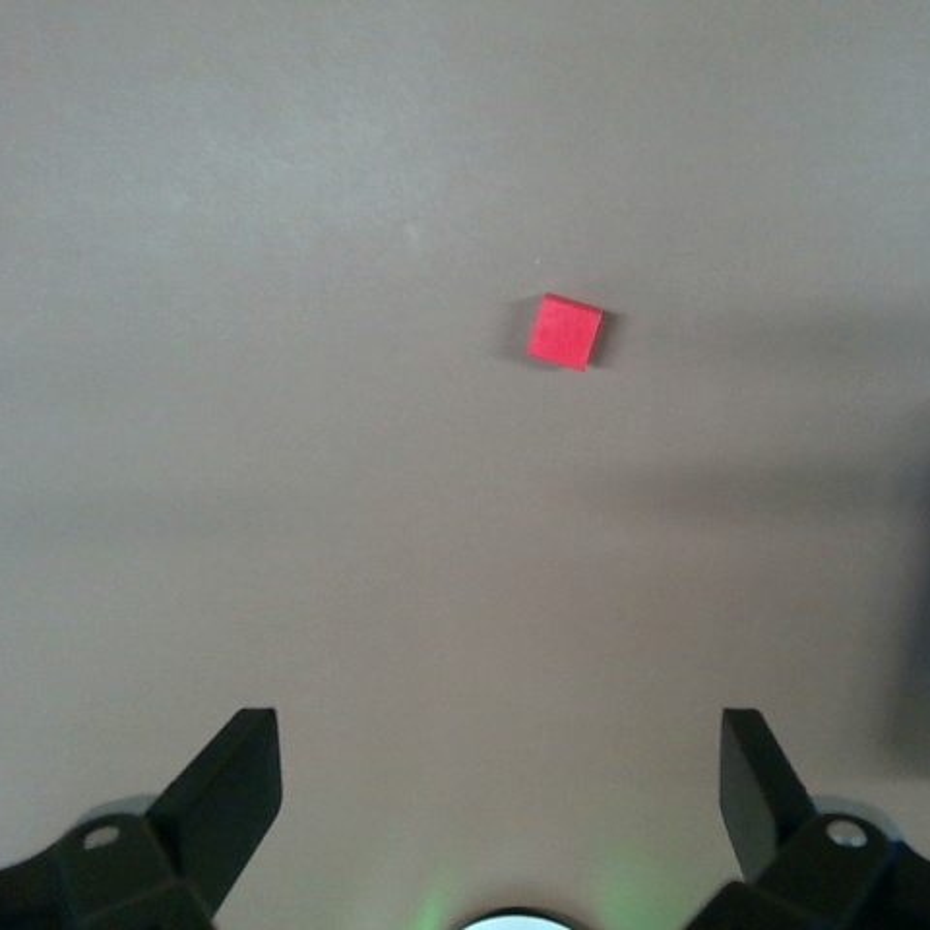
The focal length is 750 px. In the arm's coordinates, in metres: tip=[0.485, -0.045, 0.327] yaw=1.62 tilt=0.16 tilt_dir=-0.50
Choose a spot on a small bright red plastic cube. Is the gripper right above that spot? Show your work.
Small bright red plastic cube: pixel (566, 330)
Where the gripper would land: (573, 456)
Offset right in the picture ~ -0.001 m
Offset up in the picture ~ 0.081 m
Picture right, in the arm's axes = (cos(yaw), sin(yaw)) = (cos(1.62), sin(1.62)) = (-0.049, 0.999)
Picture up, in the arm's axes = (-sin(yaw), cos(yaw)) = (-0.999, -0.049)
Move = offset right * picture right + offset up * picture up = -0.001 * (-0.049, 0.999) + 0.081 * (-0.999, -0.049) = (-0.081, -0.005) m
New position = tip + move = (0.485, -0.045) + (-0.081, -0.005) = (0.404, -0.050) m
Distance to move = sqrt((-0.081)**2 + (-0.005)**2) = 0.081 m
Lined up (within 0.02 m)? 0.081 >= 0.02, so no
